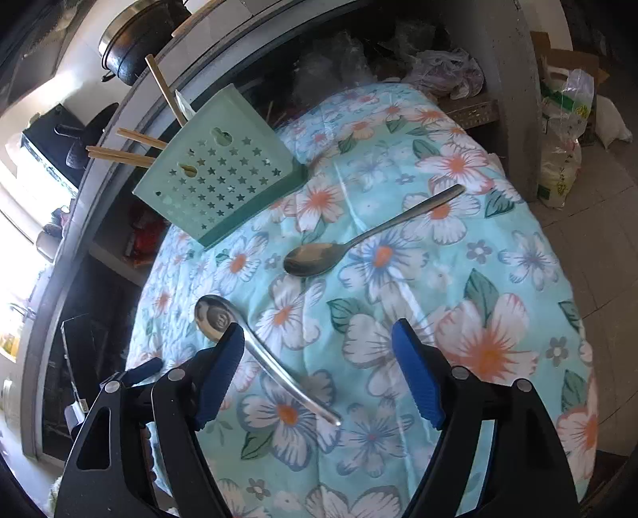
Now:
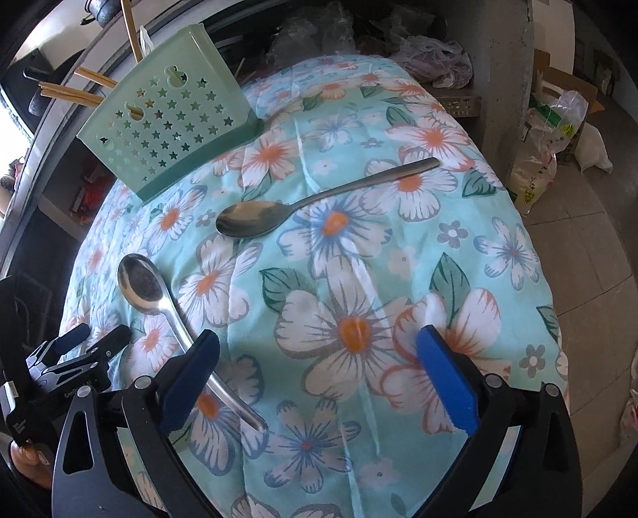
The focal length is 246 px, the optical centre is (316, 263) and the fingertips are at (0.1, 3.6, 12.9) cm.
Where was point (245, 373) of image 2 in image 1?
[320, 385]
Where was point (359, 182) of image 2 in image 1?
[399, 218]
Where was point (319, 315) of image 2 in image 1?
[377, 332]
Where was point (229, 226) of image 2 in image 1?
[296, 267]
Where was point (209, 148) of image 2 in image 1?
[262, 197]
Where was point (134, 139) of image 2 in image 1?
[191, 194]
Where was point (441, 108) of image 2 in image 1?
[459, 129]
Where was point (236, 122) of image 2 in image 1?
[283, 172]
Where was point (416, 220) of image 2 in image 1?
[448, 244]
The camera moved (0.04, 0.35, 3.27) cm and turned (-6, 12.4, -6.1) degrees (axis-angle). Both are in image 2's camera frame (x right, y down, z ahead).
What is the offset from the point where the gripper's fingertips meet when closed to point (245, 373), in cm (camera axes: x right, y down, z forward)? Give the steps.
Match in image 1: (320, 385)
Lens distortion: large, but it has little effect on this depth
With the camera's turn undone = (320, 385) rotated by (6, -12.4, 6.1) degrees = (256, 354)
Disparity in y = 354 − 373 = -19 px
Pixels from centre = 354 − 263 = 91 px
Depth = (focal length × move down − pixels from centre × move ahead) / disparity = (246 × 0.35 − 91 × 3.27) / (-19) = (86.1 − 297.57) / (-19) = -211.47 / (-19) = 11.1 cm
Right of the camera ≈ -3.6 cm
Down from the camera ≈ 5.5 cm
Offset = (right, down, depth) − fingertips = (-3.6, 5.5, 11.1) − (0.1, 3.6, 12.9) = (-3.7, 1.9, -1.8) cm
Between the fingers? maybe
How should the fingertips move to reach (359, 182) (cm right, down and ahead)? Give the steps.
Match in image 1: (399, 218)
Lens distortion: small
With the camera's turn undone = (399, 218) rotated by (6, -12.4, 6.1) degrees = (350, 200)
Disparity in y = 200 − 182 = 18 px
Pixels from centre = 200 − 263 = -63 px
Depth = (focal length × move down − pixels from centre × move ahead) / disparity = (246 × 0.35 − (-63) × 3.27) / 18 = (86.1 − (-206.01)) / 18 = 292.11 / 18 = 16.2 cm
Right of the camera ≈ 3.0 cm
Down from the camera ≈ -5.6 cm
Offset = (right, down, depth) − fingertips = (3.0, -5.6, 16.2) − (0.1, 3.6, 12.9) = (2.9, -9.2, 3.3) cm
Between the fingers? no
